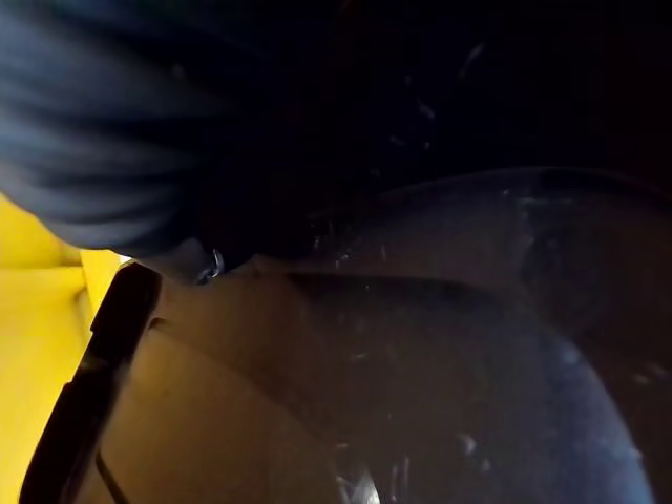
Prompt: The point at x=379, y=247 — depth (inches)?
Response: 3.6

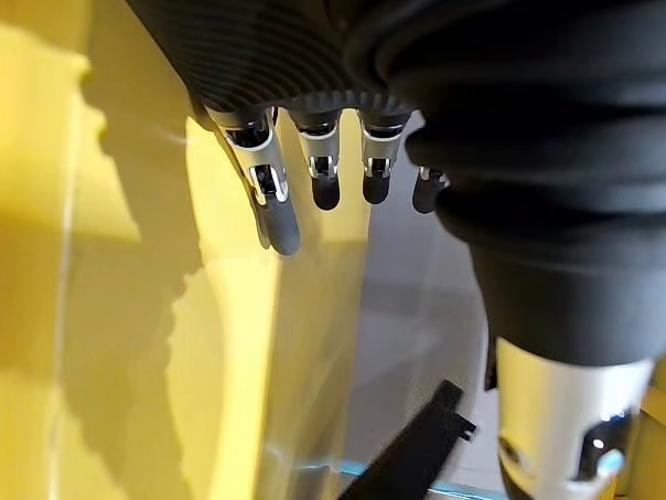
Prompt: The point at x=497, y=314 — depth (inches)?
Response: 2.5

